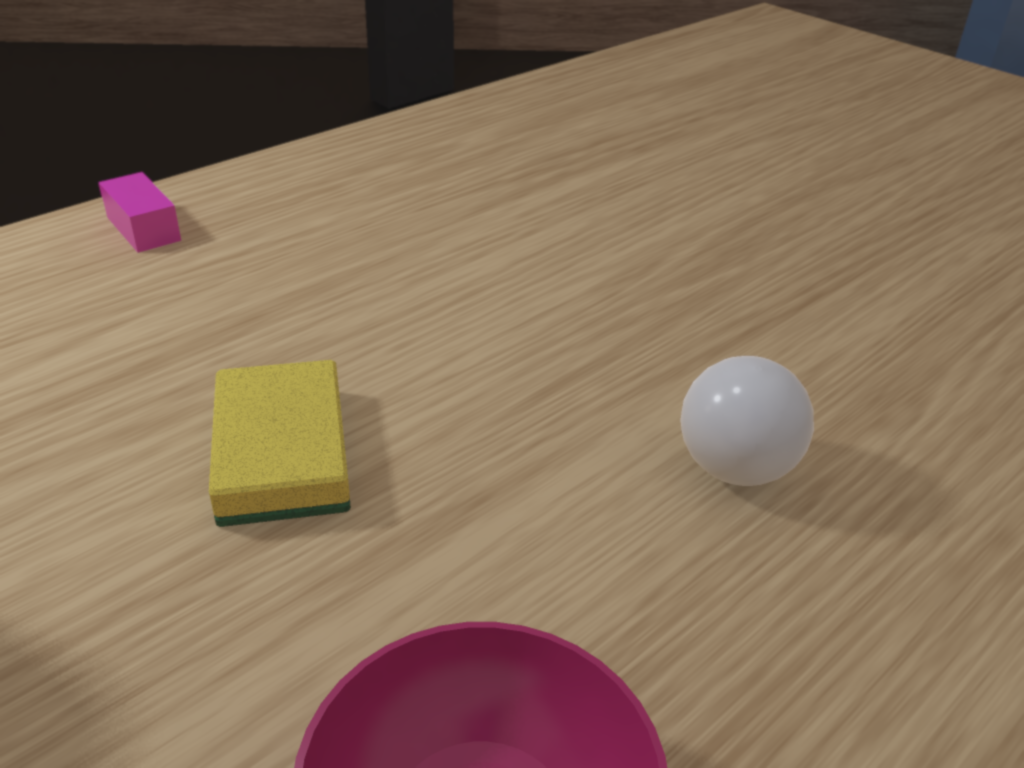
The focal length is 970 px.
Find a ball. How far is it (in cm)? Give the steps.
Position in the image: (747, 420)
Edge pixels: (681, 421), (813, 421)
Size in pixels = 813 - 681 = 132 px
Physical size ~ 6.4 cm
Depth = focal length * physical size / size in pixels = 970 * 6.4 / 132 = 47.0 cm
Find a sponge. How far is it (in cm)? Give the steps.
Position in the image: (277, 444)
Edge pixels: (211, 449), (343, 436)
Size in pixels = sqrt((343 - 211)**2 + (449 - 436)**2) = 133 px
Physical size ~ 6.5 cm
Depth = focal length * physical size / size in pixels = 970 * 6.5 / 133 = 47.4 cm
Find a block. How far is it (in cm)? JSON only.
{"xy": [140, 212], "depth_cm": 66.7}
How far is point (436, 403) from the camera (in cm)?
55.6
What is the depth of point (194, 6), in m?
2.844
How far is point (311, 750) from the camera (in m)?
0.339
